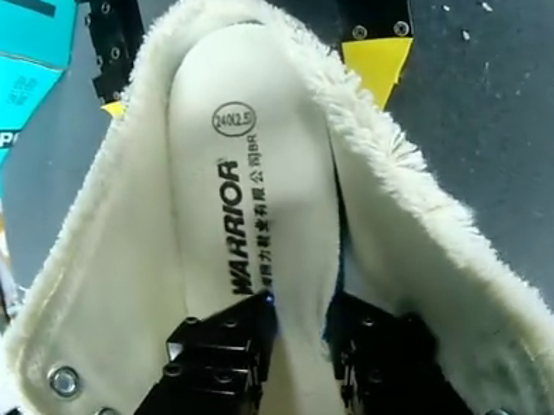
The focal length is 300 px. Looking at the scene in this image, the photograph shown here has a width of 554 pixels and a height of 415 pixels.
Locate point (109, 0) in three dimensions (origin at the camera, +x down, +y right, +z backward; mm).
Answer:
(-84, -73, -89)

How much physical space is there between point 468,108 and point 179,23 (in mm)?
110

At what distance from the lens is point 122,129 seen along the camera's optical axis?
0.09 meters

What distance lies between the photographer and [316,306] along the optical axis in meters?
0.10

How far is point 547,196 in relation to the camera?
0.263 feet

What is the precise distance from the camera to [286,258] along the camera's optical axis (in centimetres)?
10.3

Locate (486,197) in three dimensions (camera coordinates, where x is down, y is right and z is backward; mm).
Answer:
(-3, 76, -91)

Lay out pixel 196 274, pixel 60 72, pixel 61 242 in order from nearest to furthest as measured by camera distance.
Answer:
pixel 61 242 → pixel 196 274 → pixel 60 72

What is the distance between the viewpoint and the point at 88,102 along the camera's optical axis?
0.16 m

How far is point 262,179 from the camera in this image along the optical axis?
101mm

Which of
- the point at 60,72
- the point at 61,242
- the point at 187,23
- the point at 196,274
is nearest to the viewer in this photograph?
the point at 61,242

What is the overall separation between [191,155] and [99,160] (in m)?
0.04

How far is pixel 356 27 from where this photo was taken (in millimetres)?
70

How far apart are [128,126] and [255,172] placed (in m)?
0.05

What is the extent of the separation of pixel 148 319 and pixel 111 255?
28 millimetres

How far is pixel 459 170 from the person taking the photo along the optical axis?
9.4cm

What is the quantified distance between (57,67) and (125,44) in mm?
137

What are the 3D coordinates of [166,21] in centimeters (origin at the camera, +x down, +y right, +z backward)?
(-6.4, -4.0, -8.6)

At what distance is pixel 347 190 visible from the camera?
3.60 inches

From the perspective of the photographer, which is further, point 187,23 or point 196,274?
point 196,274

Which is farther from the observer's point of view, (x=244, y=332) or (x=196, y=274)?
(x=196, y=274)

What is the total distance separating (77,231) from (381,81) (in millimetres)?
98

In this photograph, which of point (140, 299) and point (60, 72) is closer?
point (140, 299)
